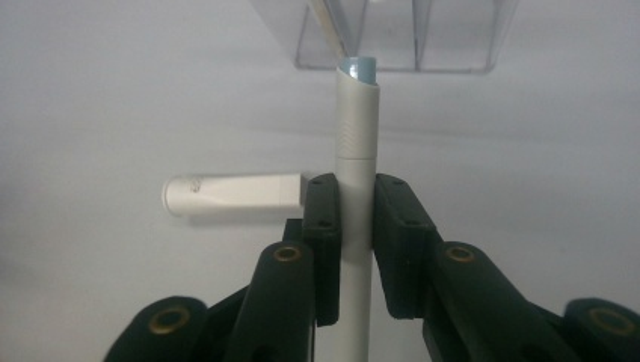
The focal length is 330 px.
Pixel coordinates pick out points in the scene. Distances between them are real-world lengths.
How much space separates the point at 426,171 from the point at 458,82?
0.057 meters

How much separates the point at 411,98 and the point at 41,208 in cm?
29.8

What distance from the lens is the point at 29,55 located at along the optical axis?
31.6 centimetres

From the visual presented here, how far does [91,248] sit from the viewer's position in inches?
9.46

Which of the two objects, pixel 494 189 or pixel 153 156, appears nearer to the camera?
pixel 494 189

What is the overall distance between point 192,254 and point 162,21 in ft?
0.650

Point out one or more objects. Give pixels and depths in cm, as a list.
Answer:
- matt white plastic pen (355, 142): 8.0 cm

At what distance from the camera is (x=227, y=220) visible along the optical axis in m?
0.213

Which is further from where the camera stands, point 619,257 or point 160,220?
point 160,220

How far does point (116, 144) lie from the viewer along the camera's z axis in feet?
0.843

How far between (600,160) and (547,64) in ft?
0.193

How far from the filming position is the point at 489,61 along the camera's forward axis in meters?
0.185

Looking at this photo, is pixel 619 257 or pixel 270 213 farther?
pixel 270 213

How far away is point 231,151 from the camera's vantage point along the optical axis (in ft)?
0.736

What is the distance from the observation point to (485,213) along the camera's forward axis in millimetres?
170

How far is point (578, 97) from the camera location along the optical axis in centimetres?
17.1

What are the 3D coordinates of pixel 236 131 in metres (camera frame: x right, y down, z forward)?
(-0.058, -0.034, 0.227)

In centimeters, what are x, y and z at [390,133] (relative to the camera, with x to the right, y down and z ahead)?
(4.1, -2.8, 19.5)
